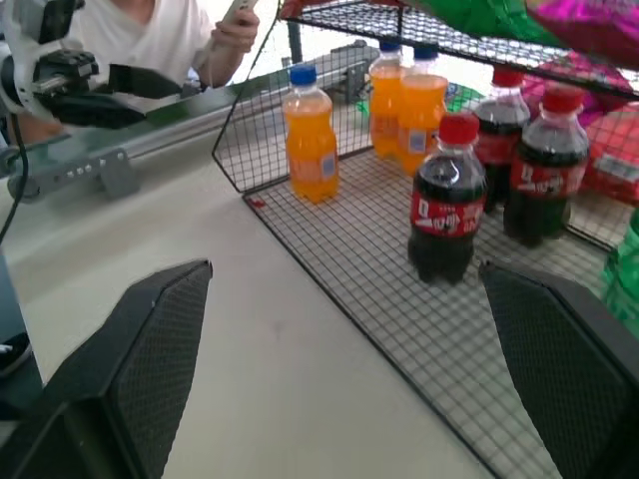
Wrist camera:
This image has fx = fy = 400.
The z-distance from the camera to the spot at [159, 431] is 6.8 cm.
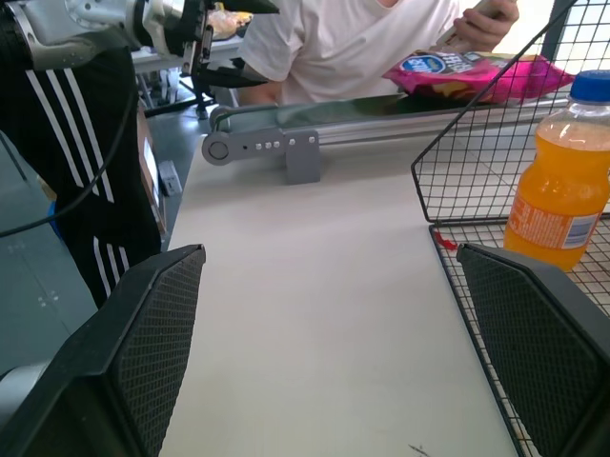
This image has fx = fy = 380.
The z-distance from the camera to the spot at [343, 435] is 22.9 cm.
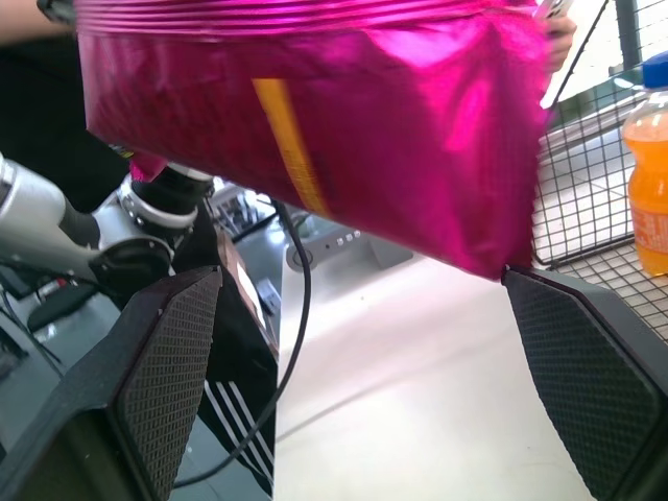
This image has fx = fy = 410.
The z-distance from the camera to the spot at [342, 458] is 29.5 cm.
